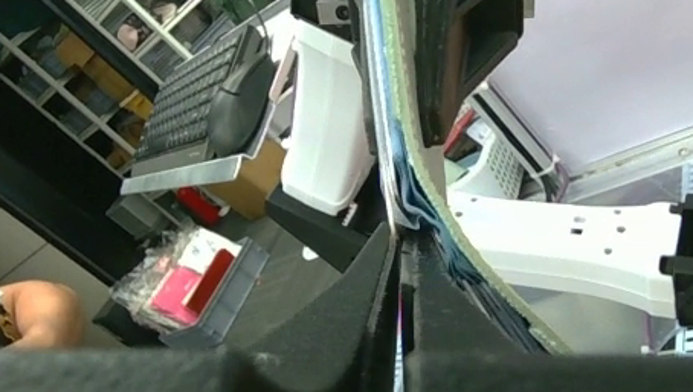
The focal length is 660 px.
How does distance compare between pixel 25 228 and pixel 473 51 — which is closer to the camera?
pixel 473 51

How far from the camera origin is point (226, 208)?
15.942ft

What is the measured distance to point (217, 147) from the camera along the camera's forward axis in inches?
22.92

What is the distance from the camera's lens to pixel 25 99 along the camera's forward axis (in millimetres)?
4427

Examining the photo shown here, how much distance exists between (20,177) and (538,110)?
3.952m

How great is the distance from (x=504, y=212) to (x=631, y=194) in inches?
11.69

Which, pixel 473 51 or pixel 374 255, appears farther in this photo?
pixel 473 51

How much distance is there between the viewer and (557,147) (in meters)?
0.778

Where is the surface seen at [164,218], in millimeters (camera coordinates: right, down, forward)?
(-1191, 144, 4567)

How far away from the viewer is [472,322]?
0.089m

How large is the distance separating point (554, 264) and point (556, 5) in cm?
33.1

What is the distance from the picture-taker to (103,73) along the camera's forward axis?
4.557 metres

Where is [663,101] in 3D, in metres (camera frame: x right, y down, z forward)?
(0.346, -0.103, 0.675)

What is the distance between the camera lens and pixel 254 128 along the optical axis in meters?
0.558

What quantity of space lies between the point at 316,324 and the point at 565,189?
2.442ft

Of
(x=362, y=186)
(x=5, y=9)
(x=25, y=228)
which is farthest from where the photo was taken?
(x=5, y=9)

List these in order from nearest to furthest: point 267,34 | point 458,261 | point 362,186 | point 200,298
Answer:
point 458,261
point 362,186
point 267,34
point 200,298

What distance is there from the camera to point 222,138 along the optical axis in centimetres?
57.4

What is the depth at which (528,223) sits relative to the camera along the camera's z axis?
455 millimetres

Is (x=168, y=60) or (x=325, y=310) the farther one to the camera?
(x=168, y=60)

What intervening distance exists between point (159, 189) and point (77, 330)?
17.99 inches

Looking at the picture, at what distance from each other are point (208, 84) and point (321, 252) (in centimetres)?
25.7

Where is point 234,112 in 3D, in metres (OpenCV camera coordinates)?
(-0.092, -0.071, 0.566)
